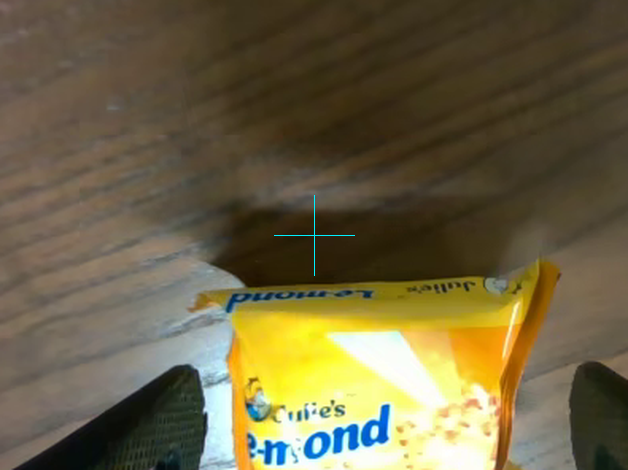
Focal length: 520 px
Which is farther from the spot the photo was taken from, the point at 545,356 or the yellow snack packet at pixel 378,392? the point at 545,356
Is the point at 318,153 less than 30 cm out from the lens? yes
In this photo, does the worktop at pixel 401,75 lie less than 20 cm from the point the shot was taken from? yes
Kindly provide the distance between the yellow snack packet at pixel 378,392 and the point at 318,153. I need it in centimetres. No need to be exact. 5 cm
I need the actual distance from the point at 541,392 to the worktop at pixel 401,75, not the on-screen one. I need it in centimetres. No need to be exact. 9 cm
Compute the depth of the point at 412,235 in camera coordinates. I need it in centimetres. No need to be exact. 12 cm
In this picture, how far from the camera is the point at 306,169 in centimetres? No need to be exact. 12 cm
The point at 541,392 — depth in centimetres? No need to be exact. 13 cm
